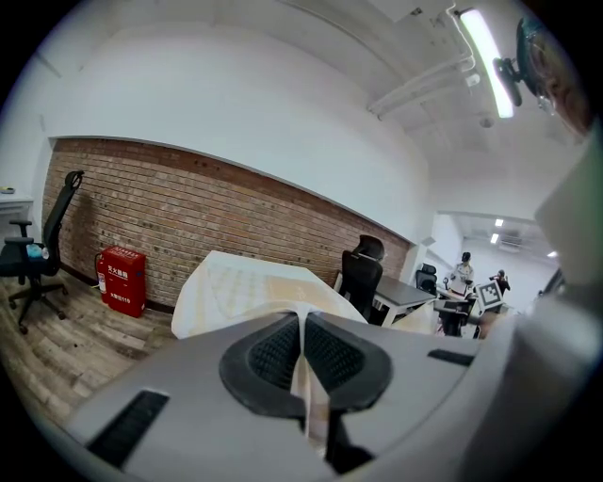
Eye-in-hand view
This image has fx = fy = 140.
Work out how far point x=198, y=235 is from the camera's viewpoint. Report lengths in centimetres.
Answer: 102.6 centimetres.
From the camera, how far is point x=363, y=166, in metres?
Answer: 1.422 metres.
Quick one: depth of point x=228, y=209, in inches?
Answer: 43.1 inches.
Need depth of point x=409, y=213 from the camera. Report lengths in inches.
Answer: 76.7 inches.
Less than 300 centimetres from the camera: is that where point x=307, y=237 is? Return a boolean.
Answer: True
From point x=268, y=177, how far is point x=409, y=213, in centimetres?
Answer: 216.4 centimetres.
